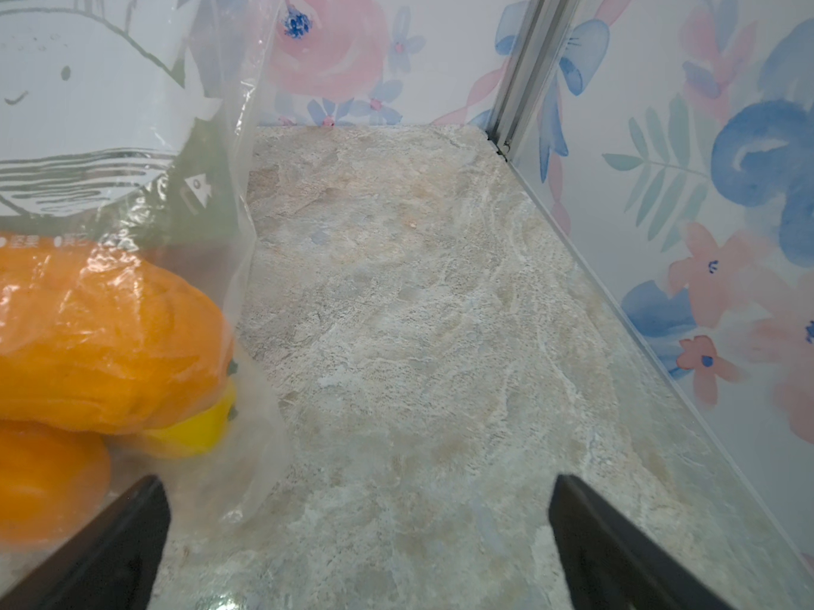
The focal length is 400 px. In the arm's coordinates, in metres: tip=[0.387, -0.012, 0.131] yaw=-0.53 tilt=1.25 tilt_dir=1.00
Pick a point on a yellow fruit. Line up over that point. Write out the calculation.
Yellow fruit: pixel (62, 335)
Spot straight below the gripper: (336, 592)
Offset right in the image ≈ -0.097 m
Offset up in the image ≈ 0.044 m
Image right, in the arm's axes = (cos(yaw), sin(yaw)) = (cos(-0.53), sin(-0.53)) = (0.863, -0.506)
Image up, in the arm's axes = (-sin(yaw), cos(yaw)) = (0.506, 0.863)
Move = offset right × image right + offset up × image up = -0.097 × (0.863, -0.506) + 0.044 × (0.506, 0.863) = (-0.061, 0.087) m
New position = tip + move = (0.387, -0.012) + (-0.061, 0.087) = (0.326, 0.075) m
Distance to move = √((-0.061)² + 0.087²) = 0.106 m
Lined up before the move (within 0.02 m)? 0.106 ≥ 0.02, so no
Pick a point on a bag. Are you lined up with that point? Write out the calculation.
Bag: pixel (42, 49)
Spot straight below the gripper: (336, 592)
Offset right in the image ≈ -0.120 m
Offset up in the image ≈ 0.118 m
Image right, in the arm's axes = (cos(yaw), sin(yaw)) = (cos(-0.53), sin(-0.53)) = (0.863, -0.506)
Image up, in the arm's axes = (-sin(yaw), cos(yaw)) = (0.506, 0.863)
Move = offset right × image right + offset up × image up = -0.120 × (0.863, -0.506) + 0.118 × (0.506, 0.863) = (-0.044, 0.163) m
New position = tip + move = (0.387, -0.012) + (-0.044, 0.163) = (0.343, 0.151) m
Distance to move = √((-0.044)² + 0.163²) = 0.169 m
Lined up (within 0.02 m)? 0.169 ≥ 0.02, so no
